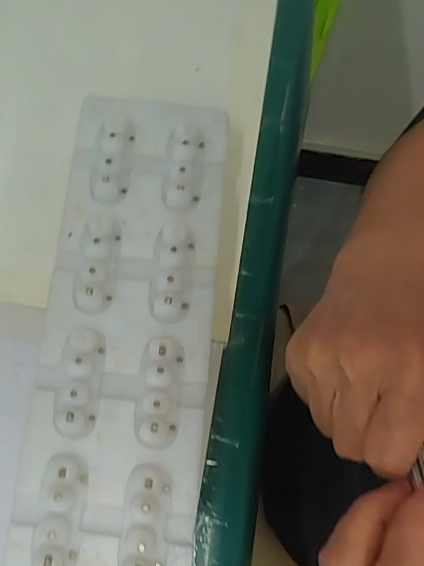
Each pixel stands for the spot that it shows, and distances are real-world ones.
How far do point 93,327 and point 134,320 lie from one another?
0.081 ft

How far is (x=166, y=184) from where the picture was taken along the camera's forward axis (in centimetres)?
28.7

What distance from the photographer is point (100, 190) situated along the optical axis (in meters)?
0.276

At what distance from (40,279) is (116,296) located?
0.184 ft

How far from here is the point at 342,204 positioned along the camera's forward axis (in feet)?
4.496

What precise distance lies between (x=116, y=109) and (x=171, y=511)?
0.258 m

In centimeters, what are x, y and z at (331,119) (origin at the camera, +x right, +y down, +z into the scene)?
(27.1, -38.0, 125.0)

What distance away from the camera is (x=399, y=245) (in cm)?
24.7

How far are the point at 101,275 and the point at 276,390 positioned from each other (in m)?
0.232

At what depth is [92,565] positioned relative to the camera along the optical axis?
181 mm

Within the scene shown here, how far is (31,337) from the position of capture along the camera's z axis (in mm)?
244

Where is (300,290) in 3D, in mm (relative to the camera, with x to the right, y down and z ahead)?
(228, 41, 1265)

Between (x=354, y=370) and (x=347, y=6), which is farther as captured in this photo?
(x=347, y=6)

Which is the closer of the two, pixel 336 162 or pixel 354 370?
pixel 354 370

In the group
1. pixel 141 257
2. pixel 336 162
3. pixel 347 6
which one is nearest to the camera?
pixel 141 257

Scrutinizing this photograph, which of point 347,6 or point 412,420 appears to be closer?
point 412,420

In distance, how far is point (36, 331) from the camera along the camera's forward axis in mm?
247

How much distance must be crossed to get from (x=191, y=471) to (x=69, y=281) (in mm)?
132

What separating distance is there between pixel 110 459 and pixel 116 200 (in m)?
0.163

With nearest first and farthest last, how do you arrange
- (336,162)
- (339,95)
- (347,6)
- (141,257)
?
1. (141,257)
2. (347,6)
3. (339,95)
4. (336,162)

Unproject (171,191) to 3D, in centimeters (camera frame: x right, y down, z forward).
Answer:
(-3.0, -5.3, 27.8)

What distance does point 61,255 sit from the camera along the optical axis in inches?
9.99

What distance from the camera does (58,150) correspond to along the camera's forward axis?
0.311 metres
